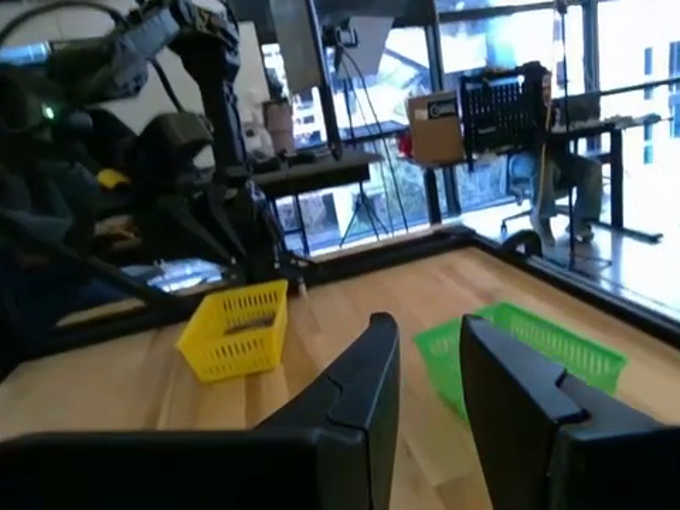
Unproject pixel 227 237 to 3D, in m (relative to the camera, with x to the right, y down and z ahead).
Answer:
(-0.106, -0.017, 0.454)

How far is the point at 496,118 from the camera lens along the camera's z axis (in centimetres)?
235.0

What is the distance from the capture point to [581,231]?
302.1 cm

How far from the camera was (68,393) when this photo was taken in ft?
1.93

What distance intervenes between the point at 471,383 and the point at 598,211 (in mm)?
3424

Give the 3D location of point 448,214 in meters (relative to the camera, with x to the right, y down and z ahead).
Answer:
(0.894, -0.331, 3.708)

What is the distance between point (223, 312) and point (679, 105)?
493.3 cm

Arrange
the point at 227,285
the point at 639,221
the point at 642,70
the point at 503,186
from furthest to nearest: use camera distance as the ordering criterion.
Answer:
the point at 642,70 > the point at 503,186 > the point at 639,221 > the point at 227,285

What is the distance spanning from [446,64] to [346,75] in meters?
0.90

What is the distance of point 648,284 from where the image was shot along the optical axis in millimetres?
2263

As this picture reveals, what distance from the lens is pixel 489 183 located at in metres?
3.63

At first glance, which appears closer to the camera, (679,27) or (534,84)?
(534,84)

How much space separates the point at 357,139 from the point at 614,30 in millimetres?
2501

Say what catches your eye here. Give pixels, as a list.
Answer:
- yellow basket [234,329]

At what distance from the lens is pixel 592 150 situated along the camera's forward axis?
3027 mm

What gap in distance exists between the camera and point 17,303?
709 mm

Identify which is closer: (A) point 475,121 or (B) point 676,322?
(B) point 676,322

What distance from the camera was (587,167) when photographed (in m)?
2.89
